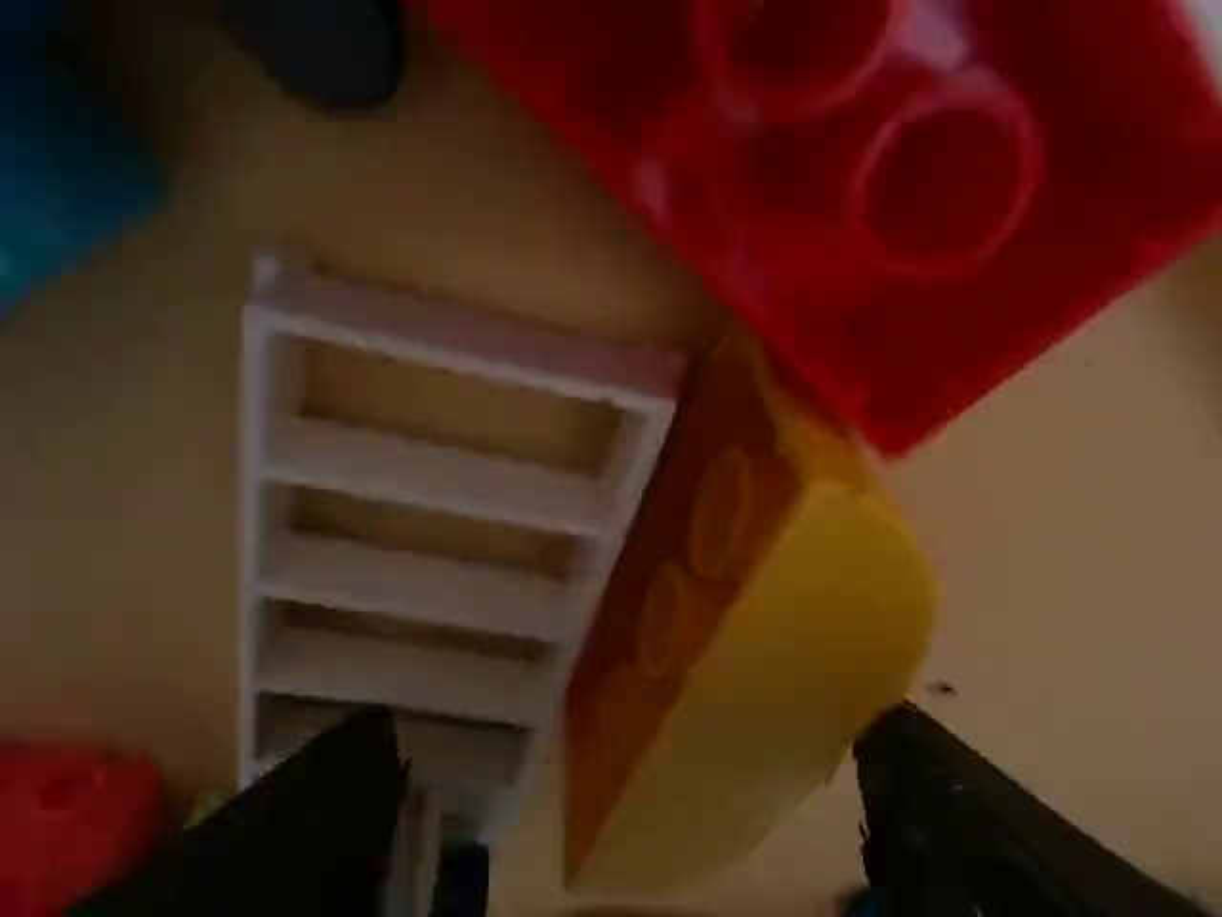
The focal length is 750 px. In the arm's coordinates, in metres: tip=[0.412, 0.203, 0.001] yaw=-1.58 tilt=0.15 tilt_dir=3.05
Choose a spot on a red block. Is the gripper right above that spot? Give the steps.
Red block: at (860, 172)
Spot straight below the gripper: (631, 736)
Error right in the image ≈ 0.016 m
Error up in the image ≈ 0.069 m
Image right, in the arm's axes = (cos(yaw), sin(yaw)) = (cos(-1.58), sin(-1.58)) = (-0.009, -1.000)
Image up, in the arm's axes = (-sin(yaw), cos(yaw)) = (1.000, -0.009)
Move = error right × image right + error up × image up = 0.016 × (-0.009, -1.000) + 0.069 × (1.000, -0.009) = (0.069, -0.017) m
Goal = tip + move = (0.412, 0.203) + (0.069, -0.017) = (0.481, 0.186) m
Distance to move = √(0.069² + (-0.017)²) = 0.071 m
Lined up (within 0.02 m)? 0.071 ≥ 0.02, so no
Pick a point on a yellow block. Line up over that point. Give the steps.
Yellow block: at (755, 677)
Spot straight below the gripper: (631, 736)
Error right in the image ≈ 0.011 m
Error up in the image ≈ 0.030 m
Image right, in the arm's axes = (cos(yaw), sin(yaw)) = (cos(-1.58), sin(-1.58)) = (-0.009, -1.000)
Image up, in the arm's axes = (-sin(yaw), cos(yaw)) = (1.000, -0.009)
Move = error right × image right + error up × image up = 0.011 × (-0.009, -1.000) + 0.030 × (1.000, -0.009) = (0.030, -0.011) m
Goal = tip + move = (0.412, 0.203) + (0.030, -0.011) = (0.442, 0.192) m
Distance to move = √(0.030² + (-0.011)²) = 0.032 m
Already lined up (within 0.02 m)? 0.032 ≥ 0.02, so no
